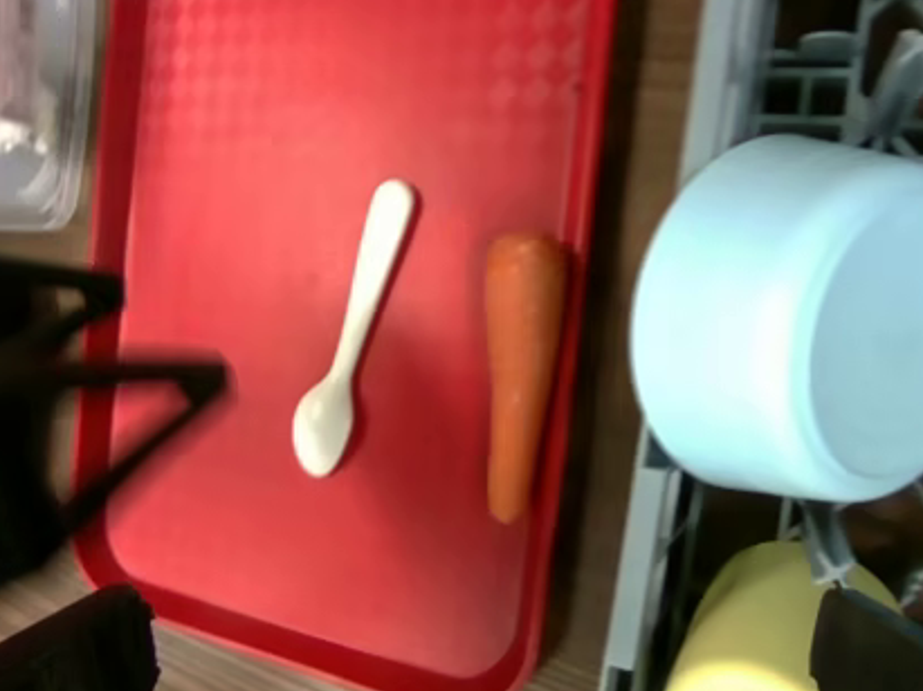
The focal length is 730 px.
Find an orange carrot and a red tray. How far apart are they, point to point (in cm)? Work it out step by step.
Orange carrot: at (524, 254), depth ≈ 31.0 cm
Red tray: at (320, 75), depth ≈ 38.7 cm
Gap in the image plane ≈ 14.9 cm
Depth gap = 38.7 - 31.0 = 7.7 cm
Distance = sqrt(gap in the image plane^2 + depth gap^2) = sqrt(14.9^2 + 7.7^2) = 16.8 cm
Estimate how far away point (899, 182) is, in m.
0.191
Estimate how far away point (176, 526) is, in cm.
42.5
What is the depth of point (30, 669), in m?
0.070
